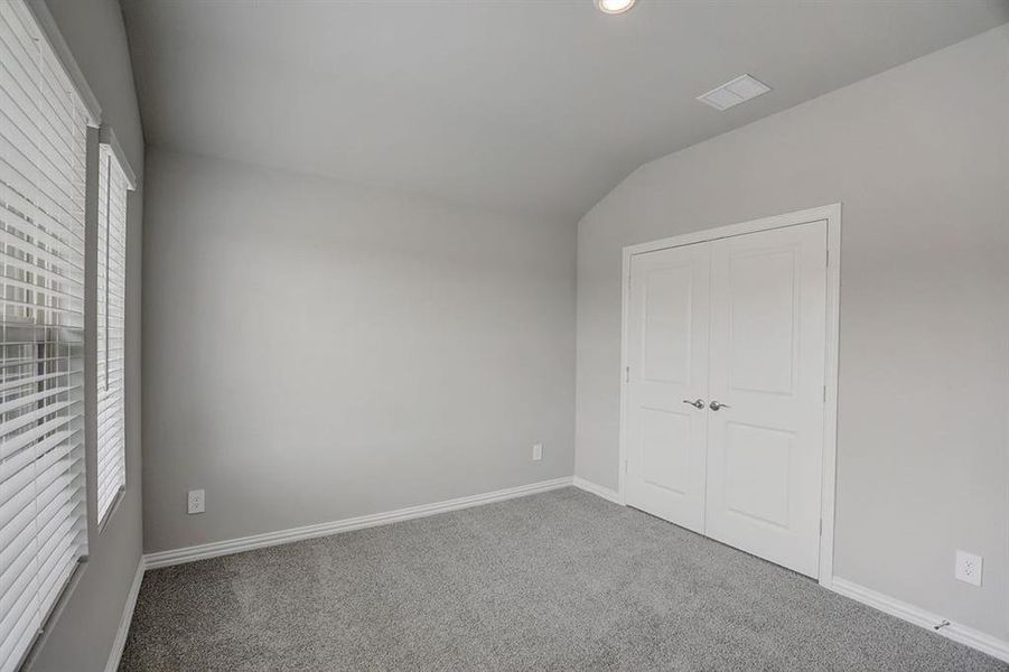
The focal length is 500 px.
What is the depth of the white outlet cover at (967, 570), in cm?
215.2
